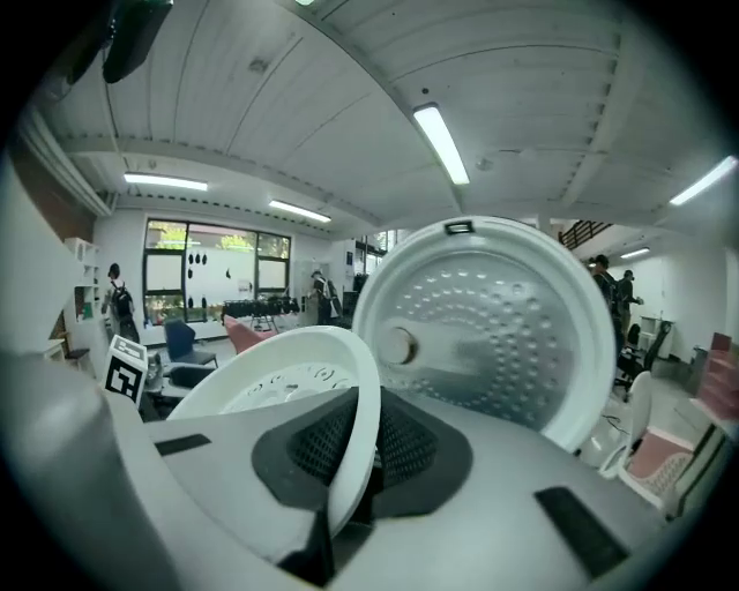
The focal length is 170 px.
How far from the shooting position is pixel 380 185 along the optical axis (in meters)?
2.545

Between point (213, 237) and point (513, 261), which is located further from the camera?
point (213, 237)

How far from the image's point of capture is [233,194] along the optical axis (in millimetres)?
2421

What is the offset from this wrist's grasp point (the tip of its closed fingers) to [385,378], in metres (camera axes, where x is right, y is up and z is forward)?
(0.026, -0.045, 0.108)

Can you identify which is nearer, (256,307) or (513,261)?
(513,261)

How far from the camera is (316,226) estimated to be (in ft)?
15.350

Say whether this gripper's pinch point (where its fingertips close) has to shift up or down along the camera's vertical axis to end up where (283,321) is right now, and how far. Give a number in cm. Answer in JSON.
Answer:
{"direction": "down", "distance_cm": 40.5}

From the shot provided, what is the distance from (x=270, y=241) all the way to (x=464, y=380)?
5.017 metres

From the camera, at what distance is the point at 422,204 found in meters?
3.113

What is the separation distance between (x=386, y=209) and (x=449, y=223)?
12.569 feet

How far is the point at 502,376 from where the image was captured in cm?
12.6

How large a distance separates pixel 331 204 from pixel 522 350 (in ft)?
11.488

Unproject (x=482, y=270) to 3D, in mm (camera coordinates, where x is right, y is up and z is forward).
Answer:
(101, 28, 141)

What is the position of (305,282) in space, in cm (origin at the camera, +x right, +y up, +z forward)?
(-169.1, 51.4, 438.6)

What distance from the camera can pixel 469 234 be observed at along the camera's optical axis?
0.462 ft

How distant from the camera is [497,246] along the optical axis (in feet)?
0.416

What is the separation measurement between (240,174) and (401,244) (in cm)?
300.6

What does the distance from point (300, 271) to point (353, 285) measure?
7.934 feet

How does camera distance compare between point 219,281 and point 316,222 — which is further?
point 316,222

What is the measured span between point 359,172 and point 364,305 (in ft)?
9.048

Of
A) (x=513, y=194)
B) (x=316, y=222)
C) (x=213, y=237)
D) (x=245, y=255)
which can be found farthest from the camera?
(x=316, y=222)

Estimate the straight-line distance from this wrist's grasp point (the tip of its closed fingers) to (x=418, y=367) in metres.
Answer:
0.101

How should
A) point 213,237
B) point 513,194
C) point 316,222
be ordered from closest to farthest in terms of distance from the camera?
point 513,194, point 213,237, point 316,222

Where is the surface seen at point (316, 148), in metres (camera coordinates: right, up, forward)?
(-0.646, 1.869, 1.669)

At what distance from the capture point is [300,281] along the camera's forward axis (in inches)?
170.30

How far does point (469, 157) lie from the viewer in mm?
1642

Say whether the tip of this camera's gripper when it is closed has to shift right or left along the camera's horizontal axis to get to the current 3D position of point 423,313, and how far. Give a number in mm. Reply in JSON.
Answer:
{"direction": "right", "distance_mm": 64}
